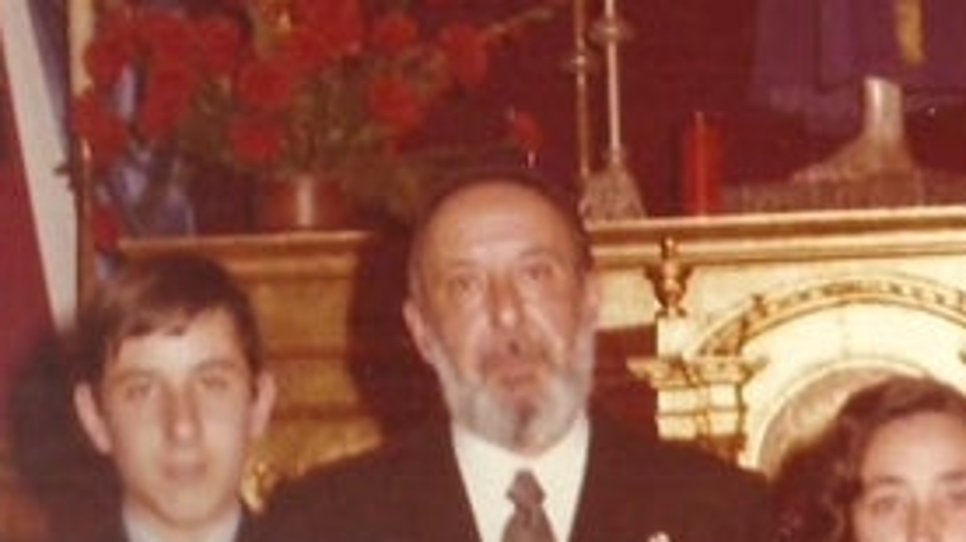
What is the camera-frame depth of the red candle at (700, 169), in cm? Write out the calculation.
Edges: (702, 110), (702, 215)
Actual span across the line of sight: about 17.7 cm
Span in the image = 215 - 110 = 105 px
Focal length: about 3380 px
Distance from the camera = focal length * actual span / span in the image = 3380 * 17.7 / 105 = 569.8 cm
